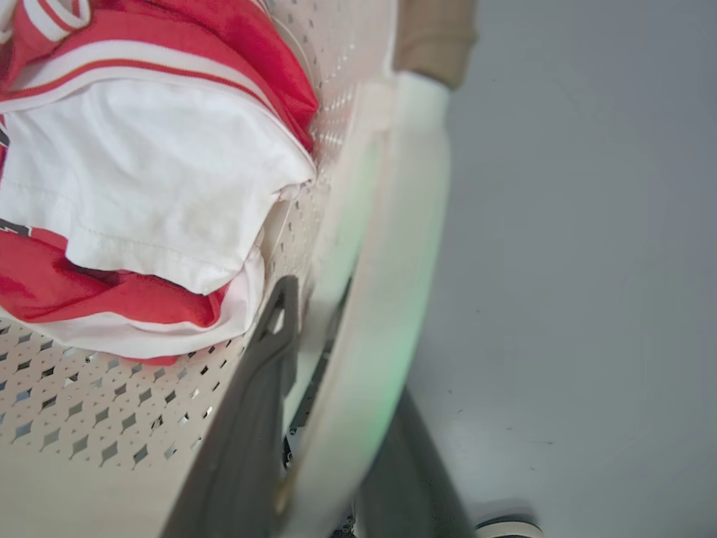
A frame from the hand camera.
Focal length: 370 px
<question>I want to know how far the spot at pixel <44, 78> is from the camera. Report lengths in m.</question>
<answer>0.136 m</answer>
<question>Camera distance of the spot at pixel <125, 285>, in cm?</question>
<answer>16.7 cm</answer>
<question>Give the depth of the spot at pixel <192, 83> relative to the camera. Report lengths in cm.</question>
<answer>14.0 cm</answer>
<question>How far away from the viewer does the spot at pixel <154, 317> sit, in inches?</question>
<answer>6.6 in</answer>
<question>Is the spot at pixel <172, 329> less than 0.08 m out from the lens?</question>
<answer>No</answer>
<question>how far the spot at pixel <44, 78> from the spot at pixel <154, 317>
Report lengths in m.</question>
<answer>0.115 m</answer>
